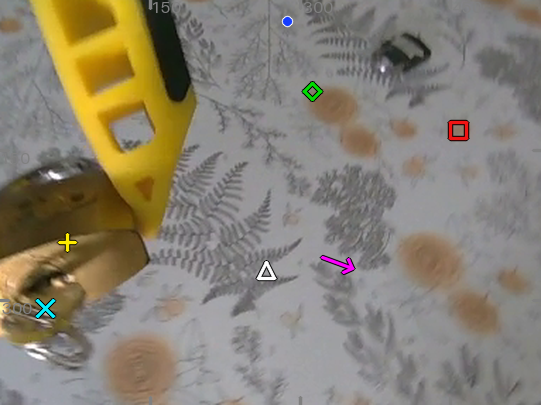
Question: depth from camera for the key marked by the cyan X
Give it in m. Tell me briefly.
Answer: 0.111 m from the camera.

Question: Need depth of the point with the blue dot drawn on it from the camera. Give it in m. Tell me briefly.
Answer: Depth: 0.498 m.

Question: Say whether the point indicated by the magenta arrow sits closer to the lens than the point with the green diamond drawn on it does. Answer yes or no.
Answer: Yes.

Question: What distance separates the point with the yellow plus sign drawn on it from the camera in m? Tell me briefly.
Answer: 0.108 m from the camera.

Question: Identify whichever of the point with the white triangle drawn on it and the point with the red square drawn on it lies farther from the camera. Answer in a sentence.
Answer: The point with the red square drawn on it, by depth.

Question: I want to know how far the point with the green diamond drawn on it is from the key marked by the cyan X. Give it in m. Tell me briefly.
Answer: Best guess: 0.363 m.

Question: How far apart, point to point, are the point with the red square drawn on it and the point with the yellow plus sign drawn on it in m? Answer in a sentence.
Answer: I'd say 0.384 m.

